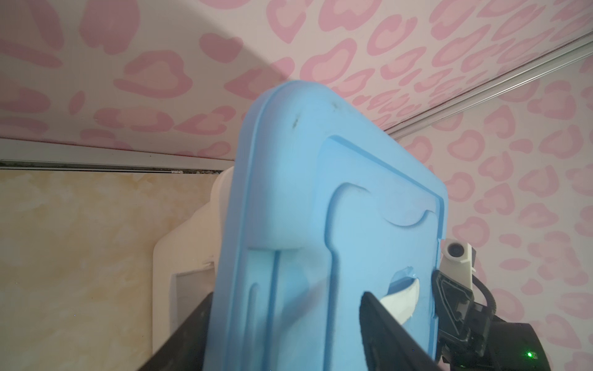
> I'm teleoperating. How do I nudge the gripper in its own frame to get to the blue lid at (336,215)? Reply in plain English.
The hand-frame displacement from the fingertips to the blue lid at (336,215) is 2.6cm right, 2.7cm up and 2.6cm forward.
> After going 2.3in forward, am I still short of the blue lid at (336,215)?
No.
